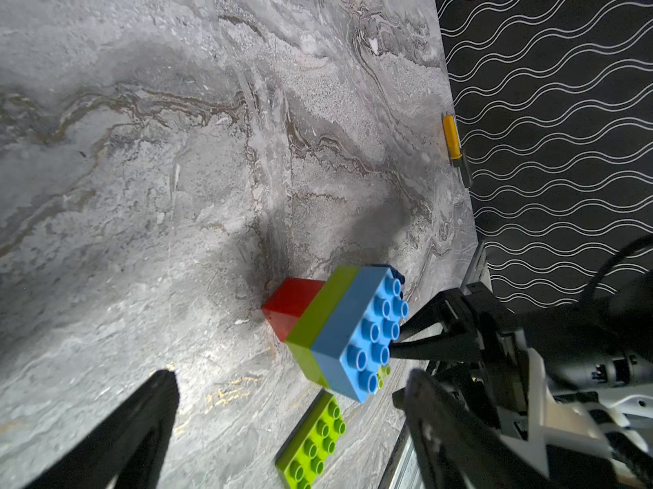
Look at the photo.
is the longer lime green brick near (313,443) down or up from the light blue brick near (351,352) in the photo? one word answer

Down.

left or right: which way must the light blue brick near (351,352) be moved to line up with the gripper?

Left.

Thinking about the light blue brick near (351,352), would the longer lime green brick near (313,443) need to go farther away from the camera or closer to the camera to end up in the same spot?

Closer.

From the longer lime green brick near (313,443), is the gripper toward the left or right edge of the image?

Left.

